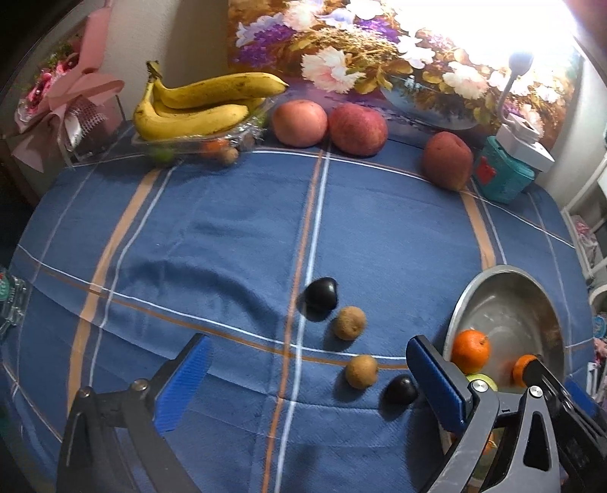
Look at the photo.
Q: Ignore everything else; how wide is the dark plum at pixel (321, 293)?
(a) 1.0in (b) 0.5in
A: a
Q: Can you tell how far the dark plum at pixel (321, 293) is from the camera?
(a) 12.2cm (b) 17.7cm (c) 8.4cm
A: b
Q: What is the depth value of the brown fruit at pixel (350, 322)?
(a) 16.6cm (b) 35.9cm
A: a
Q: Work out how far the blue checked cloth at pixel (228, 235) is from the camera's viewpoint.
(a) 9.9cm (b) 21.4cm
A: b
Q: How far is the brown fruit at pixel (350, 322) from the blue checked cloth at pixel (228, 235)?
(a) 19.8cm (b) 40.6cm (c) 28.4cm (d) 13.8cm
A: d
